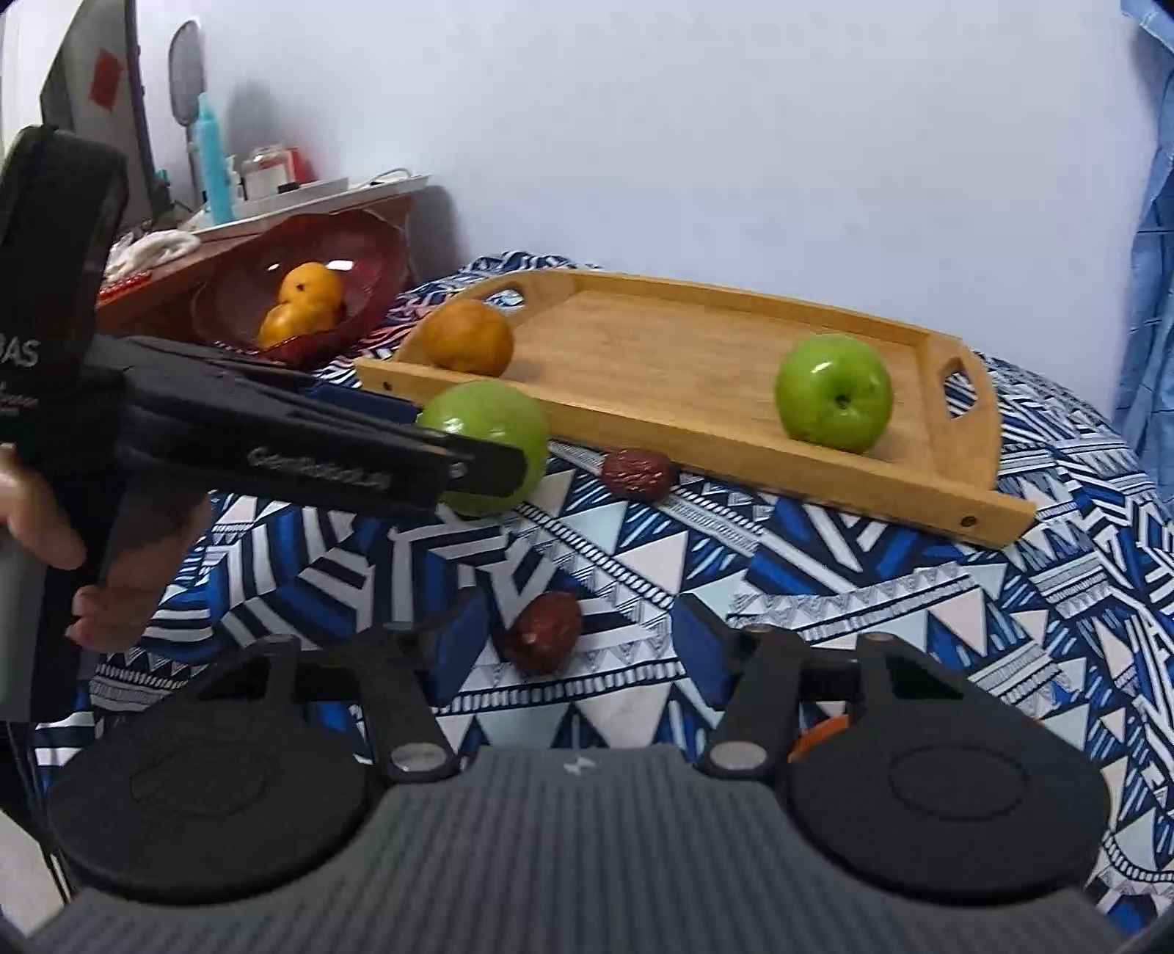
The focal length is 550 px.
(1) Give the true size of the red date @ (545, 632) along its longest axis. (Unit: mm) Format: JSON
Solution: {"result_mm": 30}
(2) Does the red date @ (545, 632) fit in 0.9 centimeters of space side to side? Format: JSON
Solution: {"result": false}
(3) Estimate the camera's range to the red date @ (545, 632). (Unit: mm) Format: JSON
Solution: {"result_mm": 165}
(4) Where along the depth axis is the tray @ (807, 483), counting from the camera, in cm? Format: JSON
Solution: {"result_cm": 22.1}
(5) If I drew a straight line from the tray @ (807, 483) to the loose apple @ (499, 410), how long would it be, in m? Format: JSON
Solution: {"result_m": 0.133}
